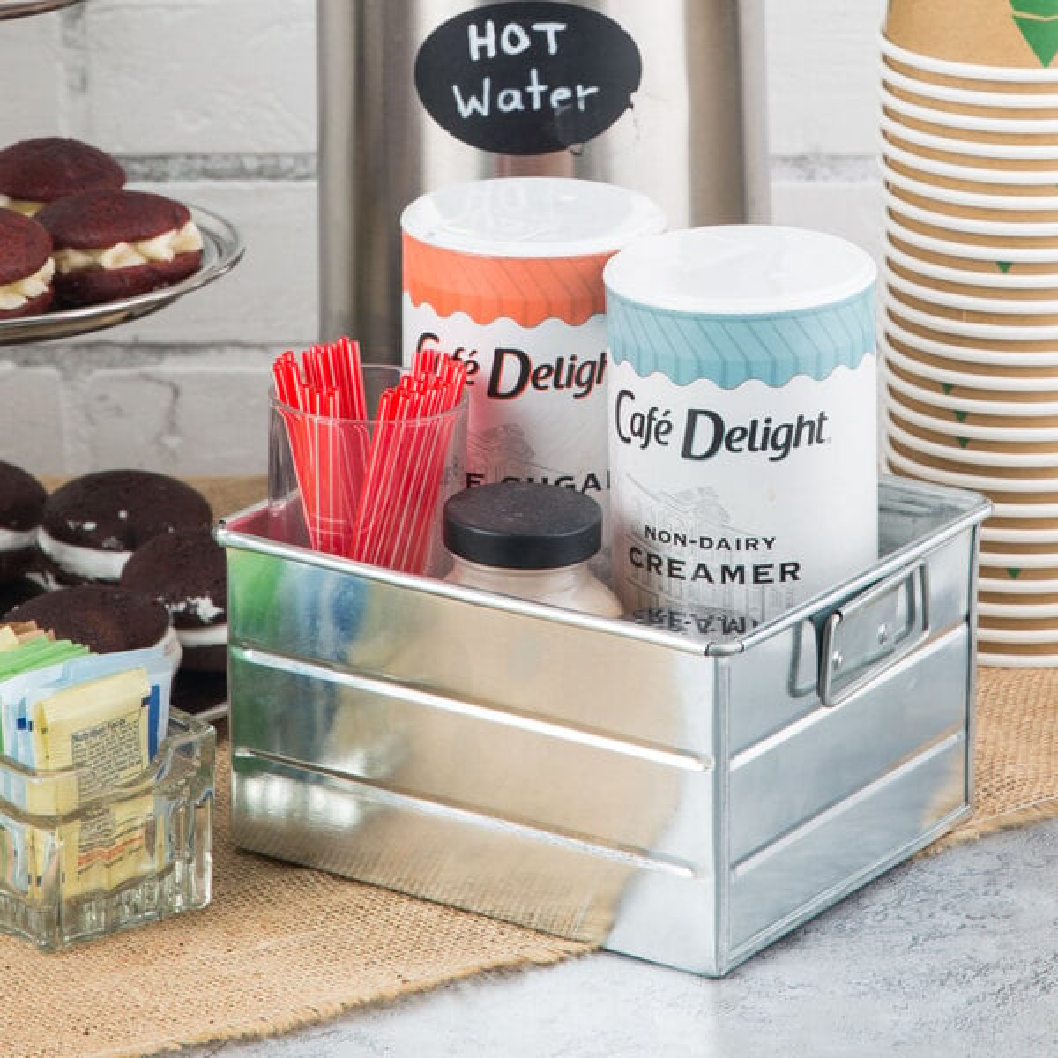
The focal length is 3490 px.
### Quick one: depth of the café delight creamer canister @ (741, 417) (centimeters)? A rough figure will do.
About 92 centimeters from the camera.

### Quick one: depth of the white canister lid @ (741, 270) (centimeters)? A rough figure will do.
About 94 centimeters from the camera.

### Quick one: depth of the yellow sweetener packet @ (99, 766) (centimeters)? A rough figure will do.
About 94 centimeters from the camera.

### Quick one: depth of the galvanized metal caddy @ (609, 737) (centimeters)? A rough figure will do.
About 93 centimeters from the camera.

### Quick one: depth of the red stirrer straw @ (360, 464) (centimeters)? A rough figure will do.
About 96 centimeters from the camera.

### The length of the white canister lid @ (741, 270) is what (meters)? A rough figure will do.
Roughly 0.07 meters at its longest.

